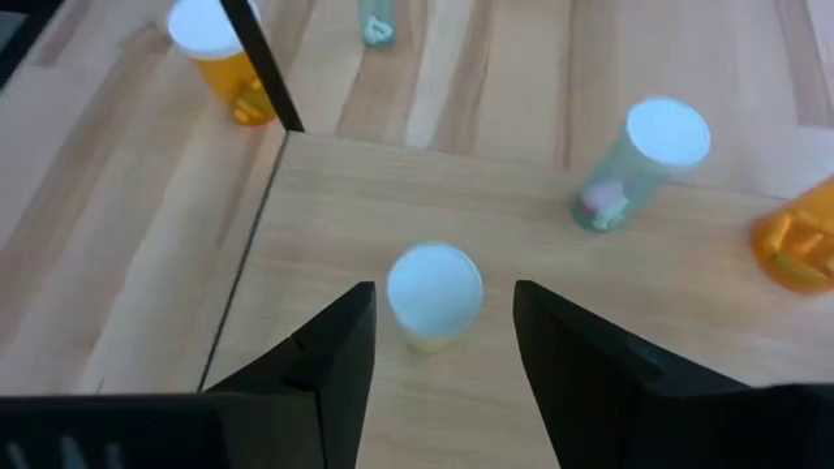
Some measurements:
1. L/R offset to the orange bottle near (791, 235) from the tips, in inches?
Right: 5.7 in.
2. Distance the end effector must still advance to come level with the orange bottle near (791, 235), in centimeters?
6.6 cm.
